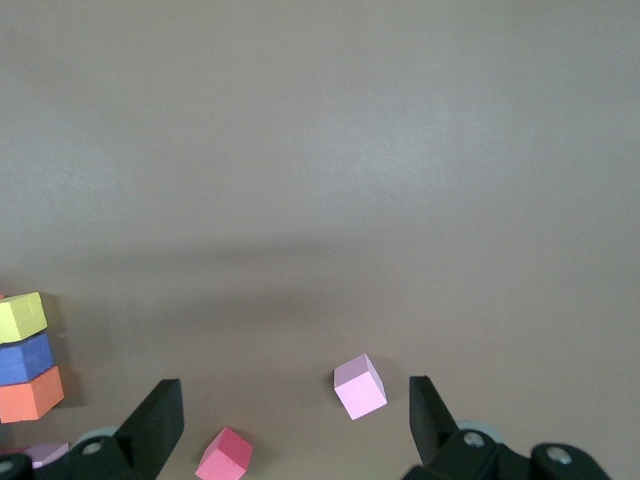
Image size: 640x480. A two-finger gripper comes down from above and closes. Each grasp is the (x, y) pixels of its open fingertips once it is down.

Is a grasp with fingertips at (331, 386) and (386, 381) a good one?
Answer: Yes

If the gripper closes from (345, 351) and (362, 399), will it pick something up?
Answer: No

